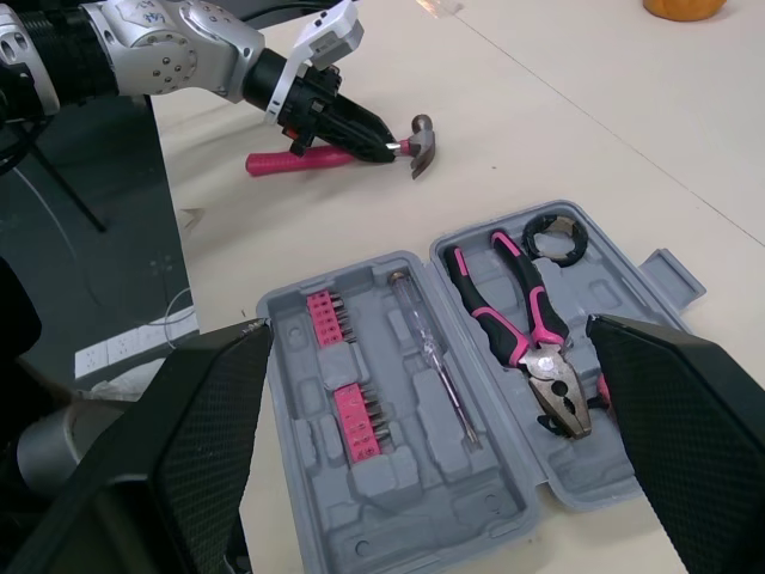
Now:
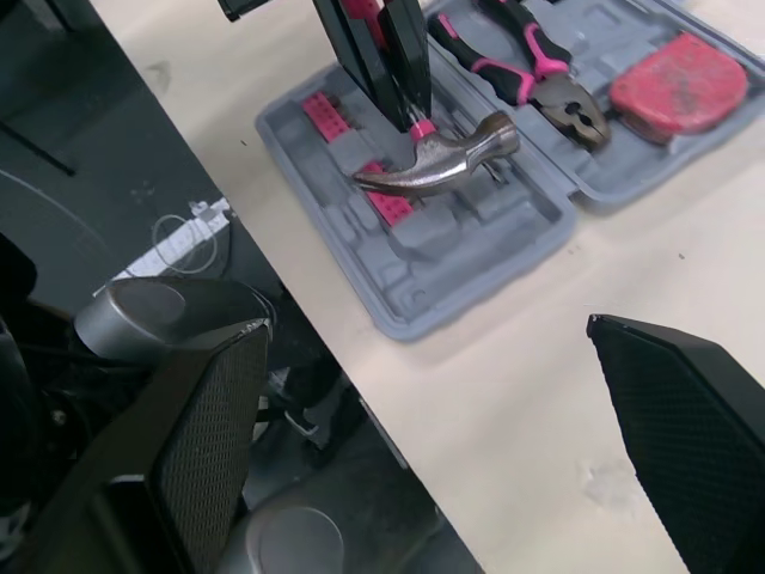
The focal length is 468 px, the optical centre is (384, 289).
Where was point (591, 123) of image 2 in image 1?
[573, 410]
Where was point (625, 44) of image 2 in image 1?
hidden
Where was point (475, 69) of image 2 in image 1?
[476, 315]
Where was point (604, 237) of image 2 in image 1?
[566, 537]
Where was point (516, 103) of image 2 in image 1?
[507, 363]
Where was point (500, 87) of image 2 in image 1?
[495, 341]
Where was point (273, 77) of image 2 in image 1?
[291, 254]
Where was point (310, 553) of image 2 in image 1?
out of view
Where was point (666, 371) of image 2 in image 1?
on the gripper
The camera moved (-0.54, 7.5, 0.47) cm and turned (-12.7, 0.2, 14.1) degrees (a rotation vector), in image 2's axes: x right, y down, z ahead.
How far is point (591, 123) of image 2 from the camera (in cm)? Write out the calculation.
In image 1: (573, 410)
Lens distortion: small
Without the rotation = (573, 410) rotated by (12.7, -0.2, -14.1) degrees = (578, 257)
Shift in y = 257 - 123 = 134 px
Pixels from centre = 257 - 289 = -32 px
Depth = (focal length * move down - pixels from centre * move ahead) / shift = (468 * 7.5 - (-32) * 0.47) / 134 = (3510 - (-15.04)) / 134 = 3525.04 / 134 = 26.3 cm
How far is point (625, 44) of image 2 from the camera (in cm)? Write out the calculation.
In image 1: hidden, so can't triangulate
Depth by eye ~ 27.8 cm
